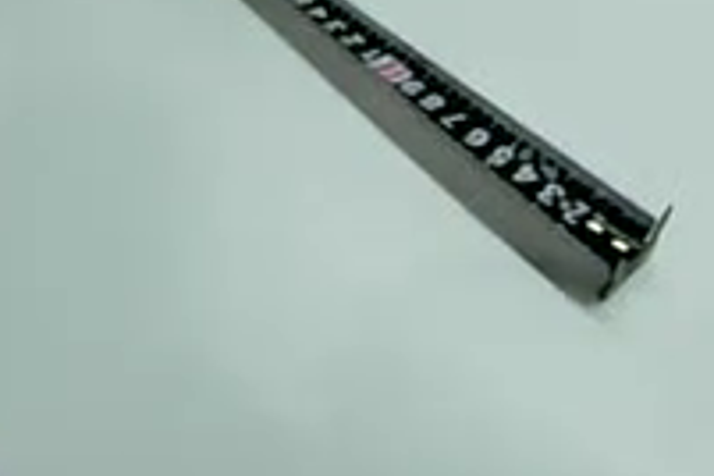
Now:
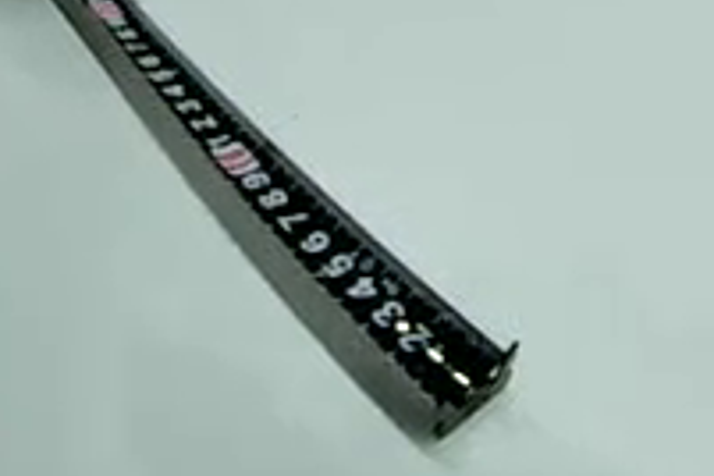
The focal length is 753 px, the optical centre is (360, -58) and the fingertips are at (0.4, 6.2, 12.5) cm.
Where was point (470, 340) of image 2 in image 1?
[625, 212]
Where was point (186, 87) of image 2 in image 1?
[328, 9]
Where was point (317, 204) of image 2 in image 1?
[473, 105]
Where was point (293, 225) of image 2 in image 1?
[454, 124]
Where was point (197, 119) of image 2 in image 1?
[346, 36]
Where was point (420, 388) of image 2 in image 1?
[590, 252]
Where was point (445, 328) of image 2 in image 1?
[602, 203]
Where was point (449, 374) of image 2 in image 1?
[609, 242]
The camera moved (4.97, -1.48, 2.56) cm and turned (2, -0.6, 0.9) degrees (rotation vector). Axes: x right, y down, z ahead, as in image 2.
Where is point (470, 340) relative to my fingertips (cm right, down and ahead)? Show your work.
In image 1: (625, 212)
Lens distortion: too large to triangulate
Estimated depth ≈ 16.2 cm
Right of the camera ≈ 2.6 cm
Down from the camera ≈ 9.6 cm
From the fingertips = (right, down, depth) - fingertips = (2.6, 9.6, 16.2) - (0.4, 6.2, 12.5) = (2.2, 3.4, 3.7) cm
Is that point where the fingertips would close? no
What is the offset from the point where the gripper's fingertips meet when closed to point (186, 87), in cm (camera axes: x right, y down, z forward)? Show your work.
In image 1: (328, 9)
Lens distortion: small
Without the rotation = (328, 9) rotated by (-2, 0.6, -0.9) degrees = (337, 36)
Shift in x = 337 - 186 = 151 px
Pixels from centre = 337 - 360 = -23 px
Depth = (focal length × move right - pixels from centre × move ahead) / shift = (753 × 4.97 - (-23) × 2.56) / 151 = (3742.41 - (-58.88)) / 151 = 3801.29 / 151 = 25.2 cm
Right of the camera ≈ -6.0 cm
Down from the camera ≈ 5.0 cm
From the fingertips = (right, down, depth) - fingertips = (-6.0, 5.0, 25.2) - (0.4, 6.2, 12.5) = (-6.4, -1.2, 12.7) cm
Is that point where the fingertips would close? no
